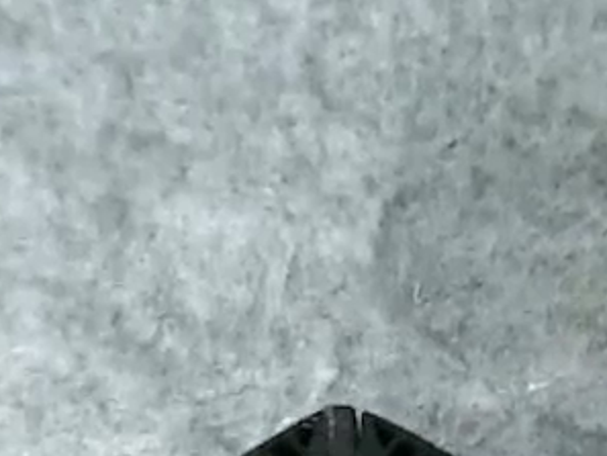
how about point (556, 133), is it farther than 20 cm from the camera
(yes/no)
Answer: no
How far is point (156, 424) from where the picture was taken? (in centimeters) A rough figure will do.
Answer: around 14 cm
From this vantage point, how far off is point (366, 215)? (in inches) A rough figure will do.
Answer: around 5 in
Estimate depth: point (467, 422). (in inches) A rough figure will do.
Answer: around 5 in
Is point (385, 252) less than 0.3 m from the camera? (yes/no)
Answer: yes
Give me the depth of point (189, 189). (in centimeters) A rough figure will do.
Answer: around 12 cm
